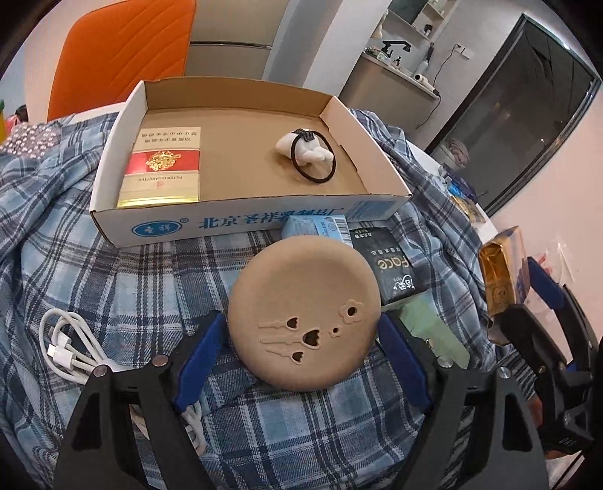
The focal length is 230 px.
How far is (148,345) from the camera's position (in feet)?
0.31

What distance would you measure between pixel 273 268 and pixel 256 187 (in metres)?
0.10

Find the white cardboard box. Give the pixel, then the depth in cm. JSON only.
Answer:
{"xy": [158, 225], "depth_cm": 11.3}

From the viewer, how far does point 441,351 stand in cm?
15.2

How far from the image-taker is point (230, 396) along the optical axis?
0.10 meters

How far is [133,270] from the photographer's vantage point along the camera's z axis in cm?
11.4

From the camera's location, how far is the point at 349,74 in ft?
3.06

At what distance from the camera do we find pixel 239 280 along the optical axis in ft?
0.35

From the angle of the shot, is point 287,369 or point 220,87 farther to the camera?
point 220,87

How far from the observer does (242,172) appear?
183 millimetres

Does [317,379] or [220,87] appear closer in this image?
[317,379]

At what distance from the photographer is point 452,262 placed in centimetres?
22.5

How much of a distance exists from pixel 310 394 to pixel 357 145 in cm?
24.2

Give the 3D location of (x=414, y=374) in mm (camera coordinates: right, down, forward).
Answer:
(42, 45, 69)

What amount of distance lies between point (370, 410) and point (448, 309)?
5.07 inches

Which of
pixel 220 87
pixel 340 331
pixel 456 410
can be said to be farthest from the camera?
pixel 220 87

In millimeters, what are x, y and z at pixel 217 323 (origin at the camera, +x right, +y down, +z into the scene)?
(-39, 34, 101)

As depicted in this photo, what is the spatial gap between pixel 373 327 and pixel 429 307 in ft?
0.34
